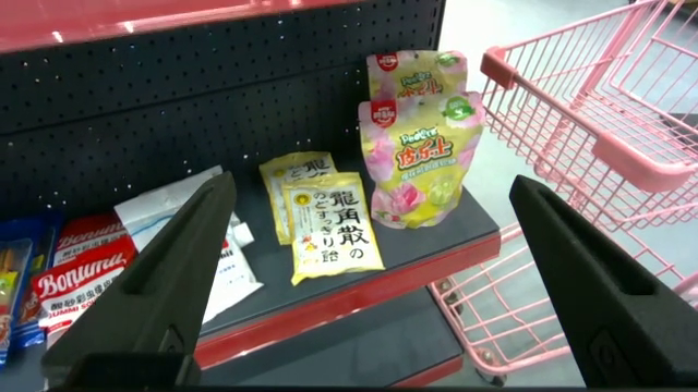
Question: From this vantage point, how far off is the spot at pixel x=325, y=354?
(1) 20.7 cm (2) 41.4 cm (3) 82.8 cm
Answer: (3) 82.8 cm

Question: Checking: how far is the spot at pixel x=453, y=235 from my camera right now?
(1) 91.6 cm (2) 56.5 cm
Answer: (2) 56.5 cm

Question: how far away is the spot at pixel x=413, y=141 from the camera in this shot
(1) 77.7 cm (2) 123.6 cm (3) 48.8 cm (4) 196.8 cm
Answer: (3) 48.8 cm

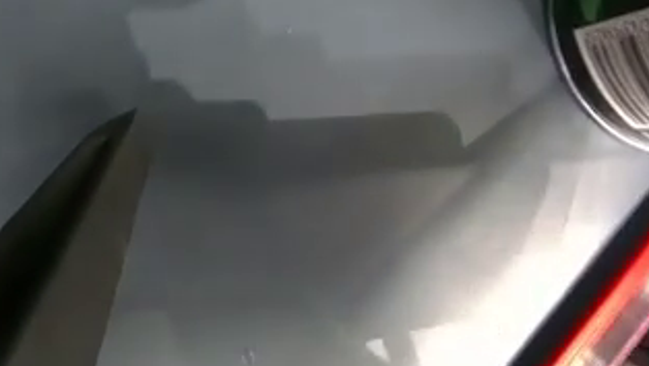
Question: From this vantage point, how far off is the spot at pixel x=443, y=226?
(1) 45.7 cm (2) 21.6 cm (3) 31.4 cm (4) 14.8 cm
Answer: (4) 14.8 cm

Question: Checking: how far is the spot at pixel x=15, y=56 from my camera right now?
(1) 6.9 cm (2) 13.3 cm (3) 25.6 cm (4) 49.5 cm
Answer: (2) 13.3 cm

Question: how far away is the spot at pixel x=135, y=56 from the camera in this shot
(1) 13.7 cm (2) 8.6 cm
Answer: (1) 13.7 cm

